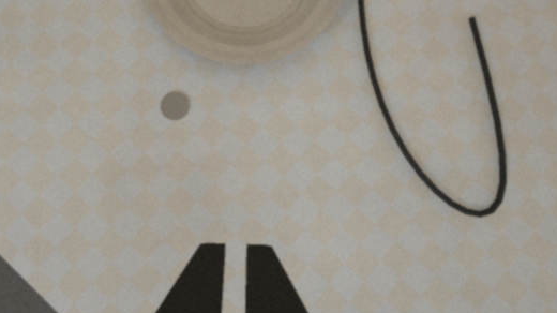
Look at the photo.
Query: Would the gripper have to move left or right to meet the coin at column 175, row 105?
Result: left
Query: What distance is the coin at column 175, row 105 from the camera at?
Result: 33.6 cm
